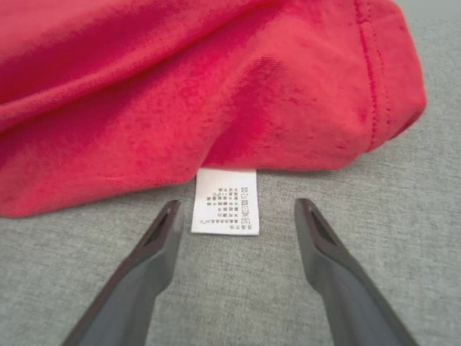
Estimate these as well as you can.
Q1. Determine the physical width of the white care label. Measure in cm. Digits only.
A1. 2.6

